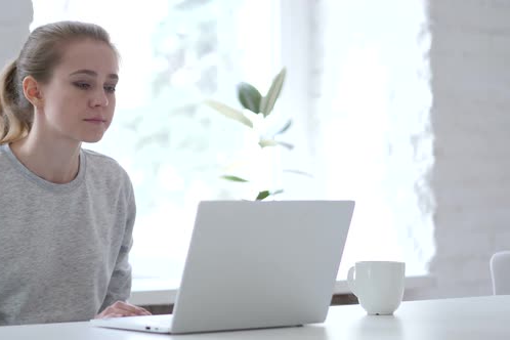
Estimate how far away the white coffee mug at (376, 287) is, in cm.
244.0
